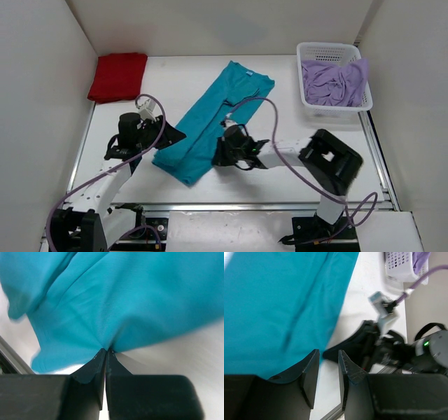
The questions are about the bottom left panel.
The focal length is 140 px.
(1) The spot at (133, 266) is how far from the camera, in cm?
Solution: 11.8cm.
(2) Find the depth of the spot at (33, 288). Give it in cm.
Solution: Roughly 20.0cm from the viewpoint.
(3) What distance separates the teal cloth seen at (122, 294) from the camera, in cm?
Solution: Around 13.0cm.
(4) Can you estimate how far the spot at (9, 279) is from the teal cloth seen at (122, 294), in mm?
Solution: I get 220mm.
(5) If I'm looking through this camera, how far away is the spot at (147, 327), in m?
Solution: That's 0.121m.
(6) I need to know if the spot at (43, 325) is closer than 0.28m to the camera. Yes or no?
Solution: Yes
